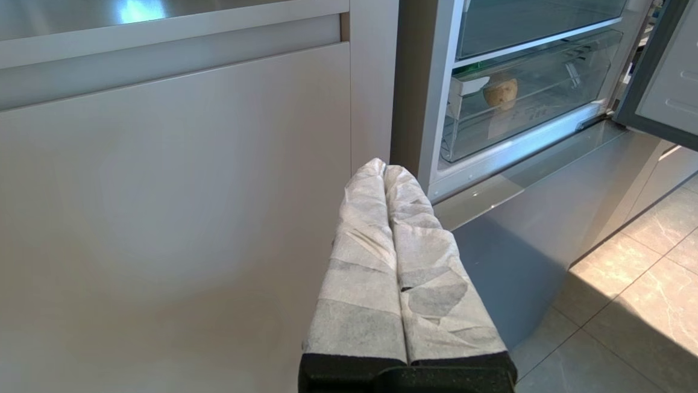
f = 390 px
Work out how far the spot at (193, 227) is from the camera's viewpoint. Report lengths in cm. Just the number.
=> 44.7
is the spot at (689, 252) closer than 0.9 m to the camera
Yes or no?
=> no
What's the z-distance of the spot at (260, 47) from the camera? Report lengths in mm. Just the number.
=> 395
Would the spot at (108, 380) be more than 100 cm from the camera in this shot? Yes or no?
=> no
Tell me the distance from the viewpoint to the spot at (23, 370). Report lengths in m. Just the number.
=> 0.420
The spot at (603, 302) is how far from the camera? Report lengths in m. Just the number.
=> 1.449
